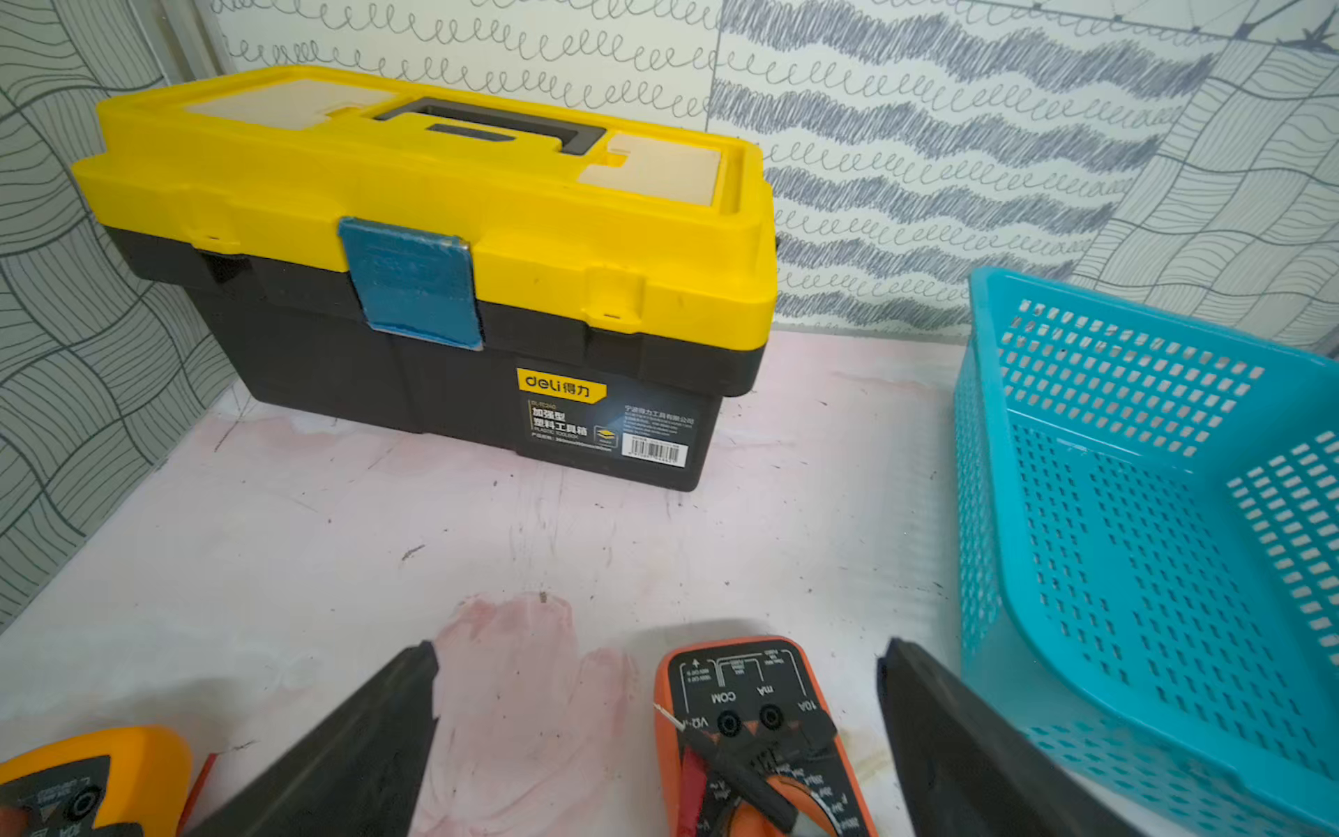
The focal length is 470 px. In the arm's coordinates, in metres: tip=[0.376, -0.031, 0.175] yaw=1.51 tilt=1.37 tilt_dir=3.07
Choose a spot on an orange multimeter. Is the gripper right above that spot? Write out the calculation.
Orange multimeter: at (745, 723)
Going straight down, the gripper lands: below the picture
Error right in the picture: about 0.045 m
Error up in the picture: about 0.036 m
Picture right, in the arm's axes = (cos(yaw), sin(yaw)) = (cos(1.51), sin(1.51)) = (0.061, 0.998)
Picture up, in the arm's axes = (-sin(yaw), cos(yaw)) = (-0.998, 0.061)
Move = error right * picture right + error up * picture up = 0.045 * (0.061, 0.998) + 0.036 * (-0.998, 0.061) = (-0.033, 0.047) m
Goal = tip + move = (0.376, -0.031) + (-0.033, 0.047) = (0.343, 0.016) m
Distance to move = sqrt((-0.033)^2 + 0.047^2) = 0.057 m
Lined up (within 0.02 m)? 0.057 >= 0.02, so no
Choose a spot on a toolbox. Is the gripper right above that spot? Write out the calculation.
Toolbox: at (434, 217)
Going straight down, the gripper lands: below the picture
Error right in the picture: about -0.109 m
Error up in the picture: about 0.184 m
Picture right, in the arm's axes = (cos(yaw), sin(yaw)) = (cos(1.51), sin(1.51)) = (0.061, 0.998)
Picture up, in the arm's axes = (-sin(yaw), cos(yaw)) = (-0.998, 0.061)
Move = error right * picture right + error up * picture up = -0.109 * (0.061, 0.998) + 0.184 * (-0.998, 0.061) = (-0.190, -0.098) m
Goal = tip + move = (0.376, -0.031) + (-0.190, -0.098) = (0.186, -0.129) m
Distance to move = sqrt((-0.190)^2 + (-0.098)^2) = 0.214 m
Lined up (within 0.02 m)? 0.214 >= 0.02, so no
